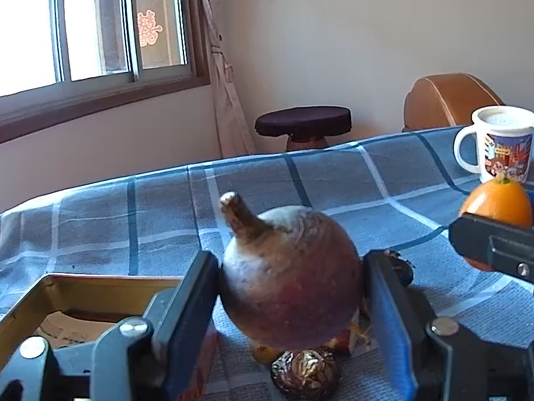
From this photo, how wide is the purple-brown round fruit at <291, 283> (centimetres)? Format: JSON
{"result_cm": 4.4}
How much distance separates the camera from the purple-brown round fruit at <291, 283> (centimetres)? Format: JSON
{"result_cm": 9.8}
